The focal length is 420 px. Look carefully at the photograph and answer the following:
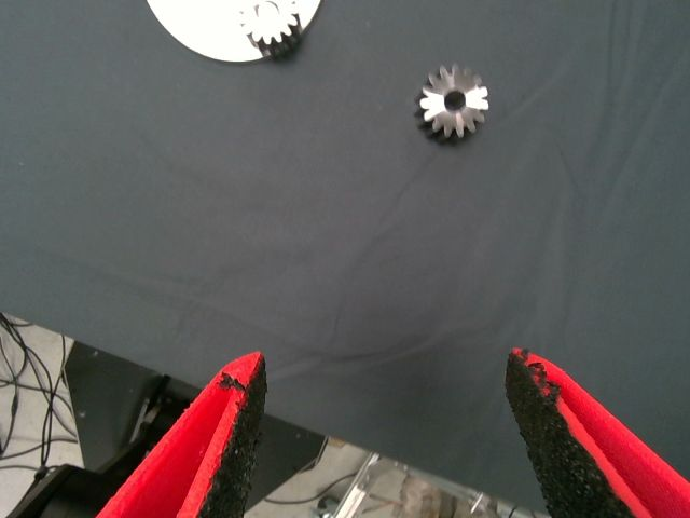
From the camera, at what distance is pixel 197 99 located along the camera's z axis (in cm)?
31.6

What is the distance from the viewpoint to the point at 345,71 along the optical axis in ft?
1.049

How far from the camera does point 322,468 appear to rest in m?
1.054

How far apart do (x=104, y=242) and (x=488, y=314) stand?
32.3 centimetres

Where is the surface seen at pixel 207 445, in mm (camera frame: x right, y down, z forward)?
(-25, 34, 72)

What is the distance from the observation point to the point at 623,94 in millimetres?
334

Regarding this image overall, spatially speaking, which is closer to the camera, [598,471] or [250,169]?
[598,471]

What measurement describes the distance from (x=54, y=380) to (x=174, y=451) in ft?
3.798

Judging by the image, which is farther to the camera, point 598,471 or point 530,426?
point 530,426

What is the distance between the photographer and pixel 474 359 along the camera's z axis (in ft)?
1.178

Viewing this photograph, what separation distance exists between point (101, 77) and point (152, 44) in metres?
0.046

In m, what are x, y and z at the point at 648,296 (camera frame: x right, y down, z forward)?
(0.259, 0.038, 0.358)

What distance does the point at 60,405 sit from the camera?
3.180 ft

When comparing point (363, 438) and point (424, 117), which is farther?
point (363, 438)

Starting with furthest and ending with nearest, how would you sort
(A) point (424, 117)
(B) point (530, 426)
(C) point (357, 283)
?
(C) point (357, 283) > (A) point (424, 117) > (B) point (530, 426)

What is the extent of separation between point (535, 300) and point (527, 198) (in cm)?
8.8

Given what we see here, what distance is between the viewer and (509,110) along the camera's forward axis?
332 mm

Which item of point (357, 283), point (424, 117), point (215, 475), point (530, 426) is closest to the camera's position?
point (215, 475)

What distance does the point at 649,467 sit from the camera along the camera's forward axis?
62 millimetres

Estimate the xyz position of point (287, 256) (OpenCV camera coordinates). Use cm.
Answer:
(-5.3, 0.3, 34.0)

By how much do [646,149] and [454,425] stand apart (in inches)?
11.28

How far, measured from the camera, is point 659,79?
33.5 centimetres

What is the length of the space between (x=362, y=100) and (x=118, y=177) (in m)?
0.201
